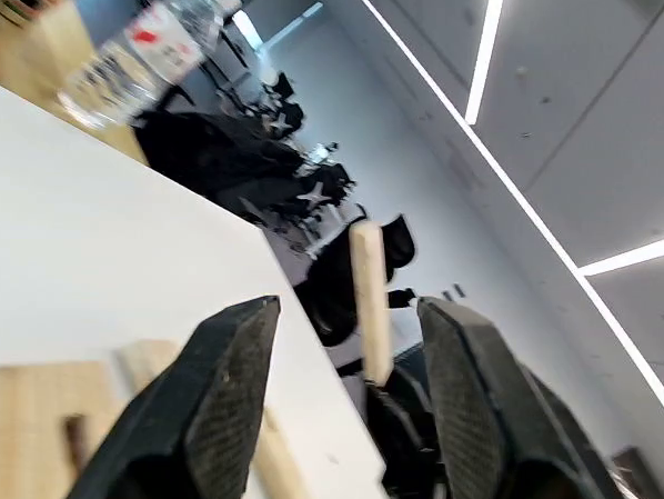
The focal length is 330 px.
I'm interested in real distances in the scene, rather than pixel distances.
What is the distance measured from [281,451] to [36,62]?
1.681ft

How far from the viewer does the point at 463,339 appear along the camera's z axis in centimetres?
6.6

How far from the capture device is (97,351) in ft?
0.745

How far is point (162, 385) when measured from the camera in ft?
0.195

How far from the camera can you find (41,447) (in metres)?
0.155

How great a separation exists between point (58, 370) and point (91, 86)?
37.6 centimetres

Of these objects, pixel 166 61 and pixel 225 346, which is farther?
pixel 166 61

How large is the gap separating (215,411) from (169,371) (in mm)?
12

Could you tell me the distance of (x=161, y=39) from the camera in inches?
15.83

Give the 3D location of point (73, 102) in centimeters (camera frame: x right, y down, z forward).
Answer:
(-30.7, -17.3, 42.3)

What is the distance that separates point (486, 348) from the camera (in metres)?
0.064

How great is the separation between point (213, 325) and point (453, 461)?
60 mm

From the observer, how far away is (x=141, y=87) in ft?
1.376

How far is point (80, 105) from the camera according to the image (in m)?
0.424

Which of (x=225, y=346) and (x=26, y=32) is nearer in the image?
(x=225, y=346)

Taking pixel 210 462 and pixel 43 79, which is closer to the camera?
pixel 210 462

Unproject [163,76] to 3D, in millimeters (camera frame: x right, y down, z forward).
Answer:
(-198, -203, 419)

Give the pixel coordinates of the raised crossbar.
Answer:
(369,303)
